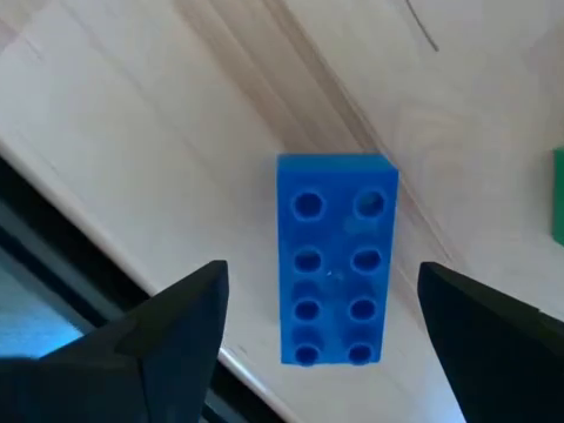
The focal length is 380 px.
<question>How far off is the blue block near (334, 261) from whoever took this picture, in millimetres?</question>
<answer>102 millimetres</answer>
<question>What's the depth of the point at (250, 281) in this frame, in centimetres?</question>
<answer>14.4 centimetres</answer>
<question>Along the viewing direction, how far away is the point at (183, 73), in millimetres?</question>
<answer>118 millimetres</answer>
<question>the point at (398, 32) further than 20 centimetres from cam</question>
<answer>Nope</answer>
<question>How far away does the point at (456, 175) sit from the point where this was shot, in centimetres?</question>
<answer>12.5 centimetres</answer>
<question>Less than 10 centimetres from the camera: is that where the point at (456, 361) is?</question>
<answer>Yep</answer>
